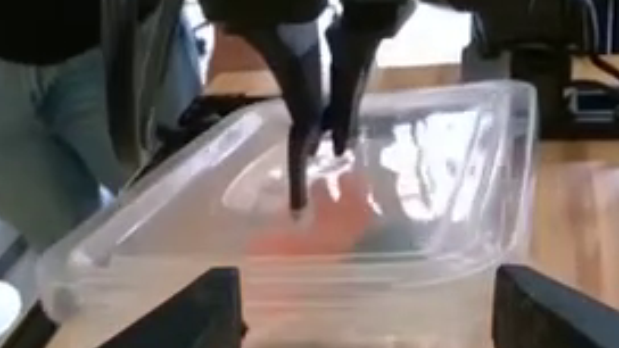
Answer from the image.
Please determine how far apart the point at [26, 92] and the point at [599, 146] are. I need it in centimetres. 79.2 cm.
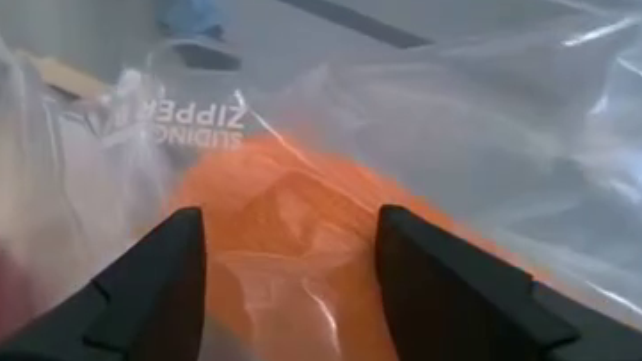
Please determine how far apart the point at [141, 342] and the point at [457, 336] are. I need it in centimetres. 4.2 cm.
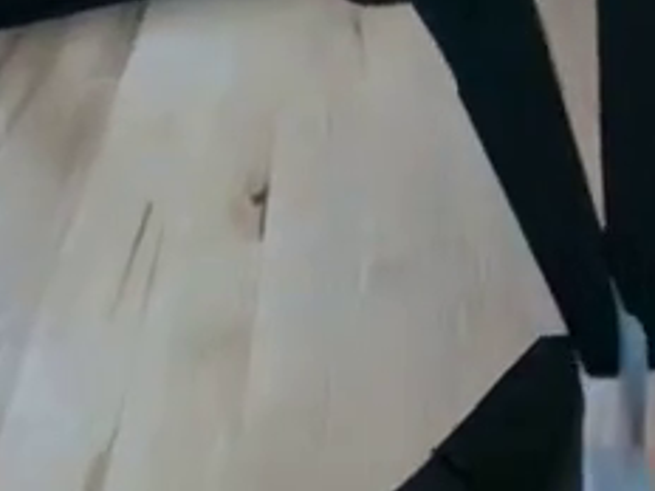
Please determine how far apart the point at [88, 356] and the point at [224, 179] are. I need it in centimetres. 9.7 cm.
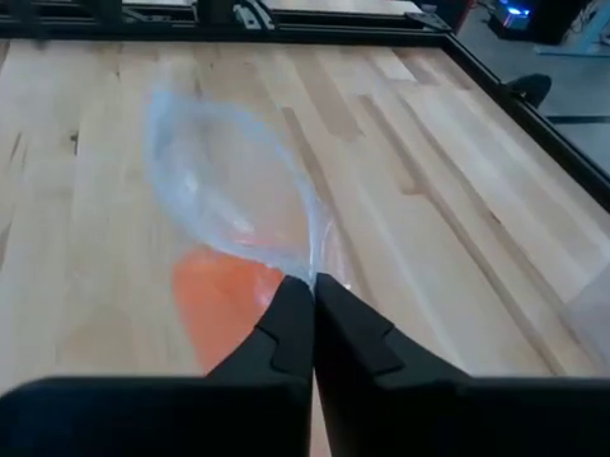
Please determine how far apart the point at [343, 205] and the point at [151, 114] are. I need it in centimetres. 22.8 cm.
